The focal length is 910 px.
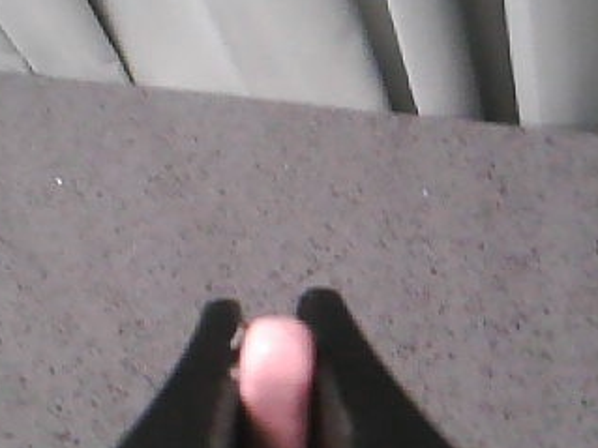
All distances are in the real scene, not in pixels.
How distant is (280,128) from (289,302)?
14.5 cm

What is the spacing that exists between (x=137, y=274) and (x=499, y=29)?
23.6 cm

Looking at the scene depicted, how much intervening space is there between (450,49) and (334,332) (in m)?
0.418

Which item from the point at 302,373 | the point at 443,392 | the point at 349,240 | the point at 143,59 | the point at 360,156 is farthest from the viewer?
the point at 143,59

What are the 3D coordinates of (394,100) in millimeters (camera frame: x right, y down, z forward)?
(57, -74, 545)

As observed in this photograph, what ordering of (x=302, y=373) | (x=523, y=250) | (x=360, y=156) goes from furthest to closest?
(x=360, y=156) > (x=523, y=250) > (x=302, y=373)

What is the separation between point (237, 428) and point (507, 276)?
355 mm

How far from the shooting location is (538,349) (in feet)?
1.301

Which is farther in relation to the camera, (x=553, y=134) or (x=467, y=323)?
(x=553, y=134)

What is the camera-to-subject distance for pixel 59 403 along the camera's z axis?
450 millimetres

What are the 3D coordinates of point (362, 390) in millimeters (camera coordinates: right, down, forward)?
(6, 16, 90)

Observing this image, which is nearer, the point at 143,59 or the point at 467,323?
the point at 467,323

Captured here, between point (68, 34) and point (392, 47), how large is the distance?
237mm

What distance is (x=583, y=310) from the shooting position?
0.404 m

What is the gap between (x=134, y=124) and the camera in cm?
61.2

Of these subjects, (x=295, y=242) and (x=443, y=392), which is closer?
(x=443, y=392)

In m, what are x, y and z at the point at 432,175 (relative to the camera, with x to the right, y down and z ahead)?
(0.071, -0.026, 0.492)

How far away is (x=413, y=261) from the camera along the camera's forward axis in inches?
17.77

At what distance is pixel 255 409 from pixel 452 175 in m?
0.405

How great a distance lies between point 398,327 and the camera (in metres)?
0.425

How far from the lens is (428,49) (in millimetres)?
497

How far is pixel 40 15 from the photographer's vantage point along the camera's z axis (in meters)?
0.611

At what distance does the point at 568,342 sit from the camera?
39.5 centimetres
